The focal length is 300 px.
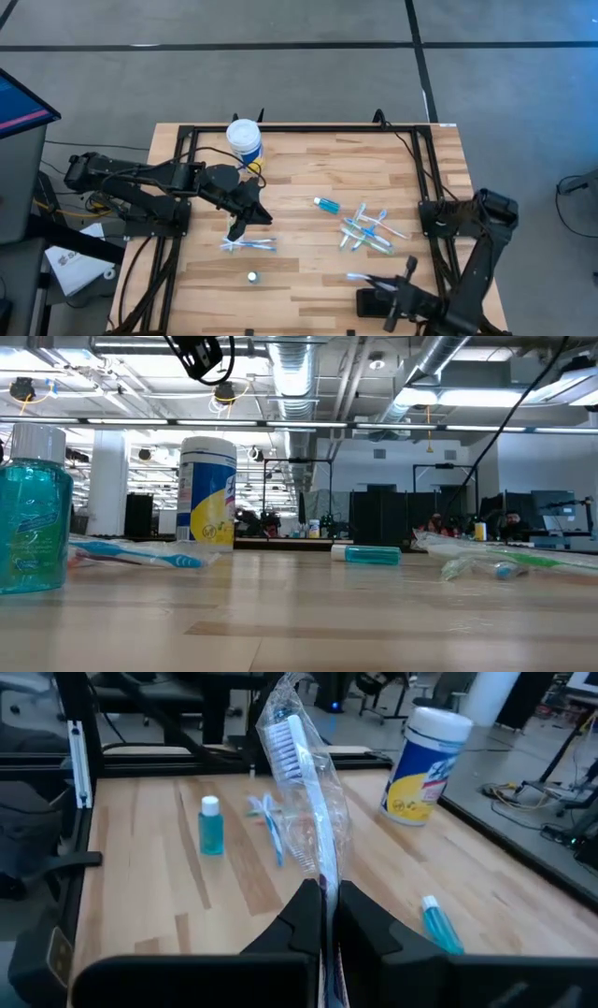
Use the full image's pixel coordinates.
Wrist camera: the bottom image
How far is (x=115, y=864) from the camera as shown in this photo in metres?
0.414

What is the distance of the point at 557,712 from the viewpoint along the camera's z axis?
560.6 cm

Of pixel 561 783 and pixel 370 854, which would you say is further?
pixel 561 783

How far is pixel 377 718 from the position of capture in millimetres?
5237

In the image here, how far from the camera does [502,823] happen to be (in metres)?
2.839

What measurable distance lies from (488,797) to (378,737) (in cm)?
172.3

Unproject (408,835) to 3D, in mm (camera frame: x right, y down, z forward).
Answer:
(214, -13, 598)

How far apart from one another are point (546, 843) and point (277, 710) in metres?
3.362

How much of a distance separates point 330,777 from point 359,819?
51.5 centimetres

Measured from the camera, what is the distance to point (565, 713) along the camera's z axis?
5580 mm

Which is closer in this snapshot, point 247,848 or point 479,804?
point 247,848

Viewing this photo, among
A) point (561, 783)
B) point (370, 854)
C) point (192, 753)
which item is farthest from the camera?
point (561, 783)

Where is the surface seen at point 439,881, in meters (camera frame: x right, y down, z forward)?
(0.231, 0.065, 0.498)

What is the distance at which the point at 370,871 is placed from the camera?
0.491 metres

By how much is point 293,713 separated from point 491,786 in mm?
4094

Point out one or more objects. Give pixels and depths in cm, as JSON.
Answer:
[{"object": "wrapped toothbrush", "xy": [304, 784], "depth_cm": 11.2}]

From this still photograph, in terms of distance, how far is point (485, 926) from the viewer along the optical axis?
431 millimetres

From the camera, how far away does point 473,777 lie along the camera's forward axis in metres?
3.698
